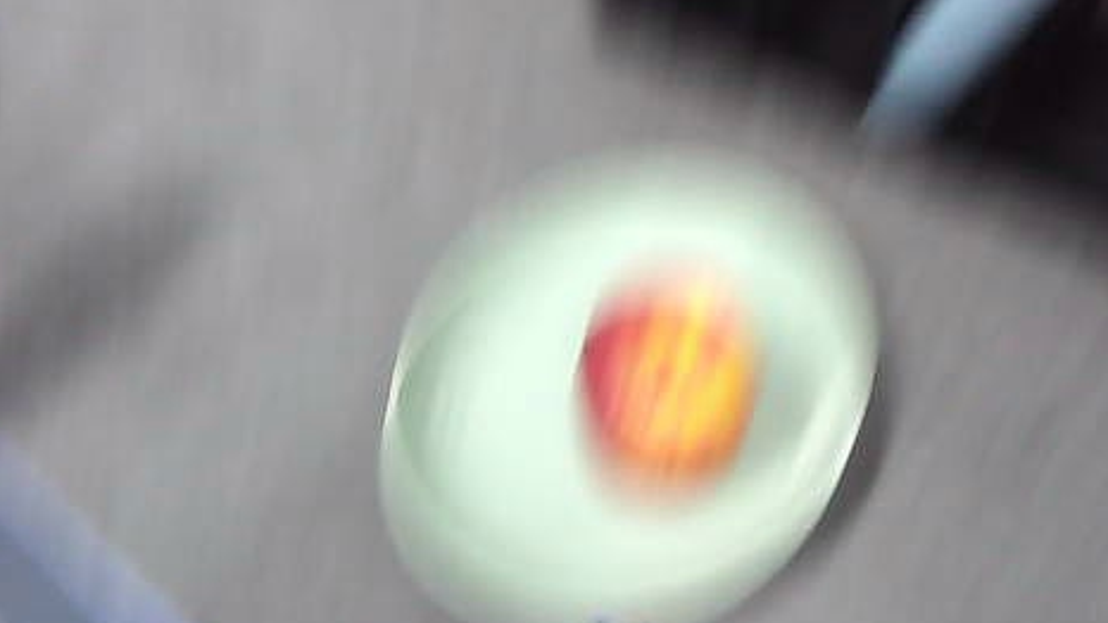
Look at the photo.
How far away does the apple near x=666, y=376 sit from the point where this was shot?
38.5 cm
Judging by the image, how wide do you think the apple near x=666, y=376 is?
6.5 cm
